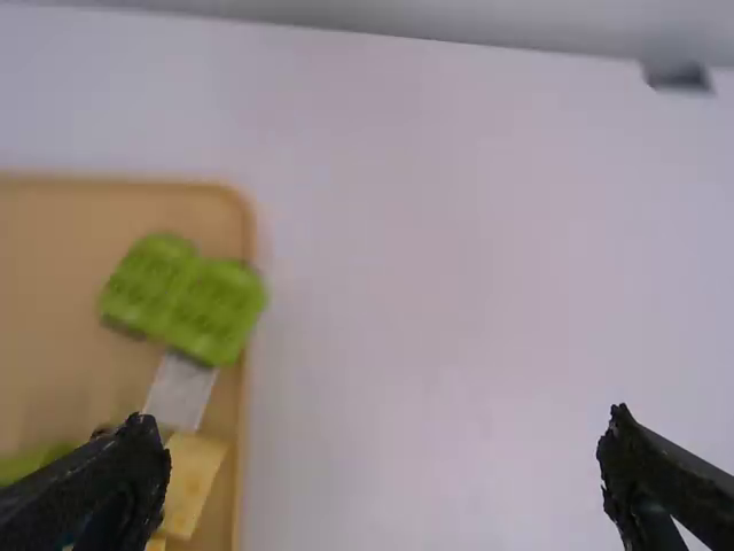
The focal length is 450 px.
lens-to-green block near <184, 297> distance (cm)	26
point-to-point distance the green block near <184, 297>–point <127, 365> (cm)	6
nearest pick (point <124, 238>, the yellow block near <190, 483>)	yellow block near <190, 483>
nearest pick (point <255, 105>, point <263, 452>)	point <263, 452>
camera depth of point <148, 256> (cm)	27
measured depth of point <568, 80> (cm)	39
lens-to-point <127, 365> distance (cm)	27
